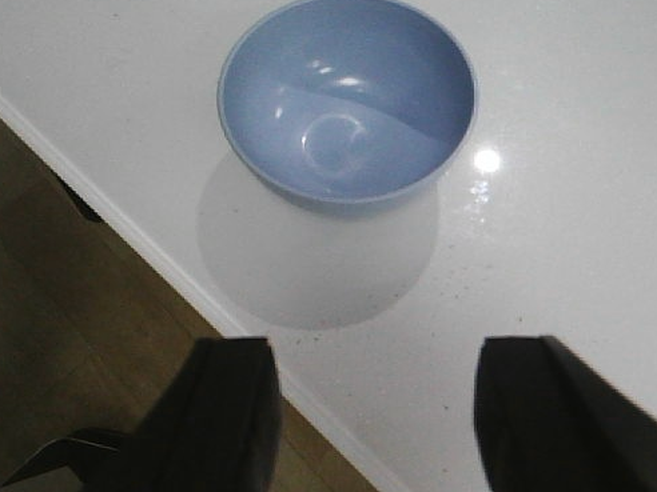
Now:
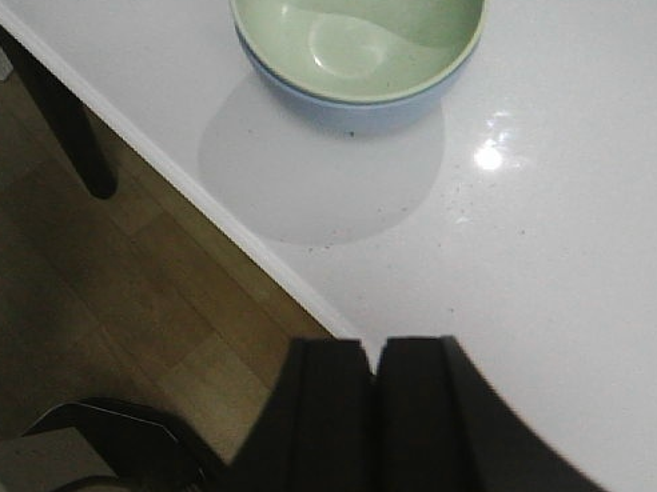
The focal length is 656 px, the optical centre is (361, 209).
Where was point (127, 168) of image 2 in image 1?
hidden
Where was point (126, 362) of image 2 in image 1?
[120, 390]
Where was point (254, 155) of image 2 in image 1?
[240, 237]
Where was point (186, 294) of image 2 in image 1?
[181, 319]
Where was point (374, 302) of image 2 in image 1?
[366, 399]
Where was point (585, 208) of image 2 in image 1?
[585, 292]
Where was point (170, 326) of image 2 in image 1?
[165, 352]
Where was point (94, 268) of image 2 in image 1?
[87, 294]
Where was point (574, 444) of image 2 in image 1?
out of view
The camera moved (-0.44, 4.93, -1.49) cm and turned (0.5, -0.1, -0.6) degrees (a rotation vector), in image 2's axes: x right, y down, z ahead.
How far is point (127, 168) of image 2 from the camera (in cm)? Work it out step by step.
Same point in image 1: hidden, so can't triangulate
Estimated depth ≈ 126.6 cm
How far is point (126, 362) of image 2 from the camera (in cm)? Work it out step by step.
Same point in image 1: (120, 390)
Lens distortion: small
Without the rotation = (120, 390) rotated by (-0.5, 0.1, 0.6) degrees = (119, 394)
Shift in y = 394 − 362 = 32 px
Pixels from centre = 394 − 209 = 185 px
Depth = (focal length × move down − pixels from centre × move ahead) ÷ shift = (656 × 4.93 − 185 × (-1.49)) ÷ 32 = (3234.08 − (-275.65)) ÷ 32 = 3509.73 ÷ 32 = 109.7 cm
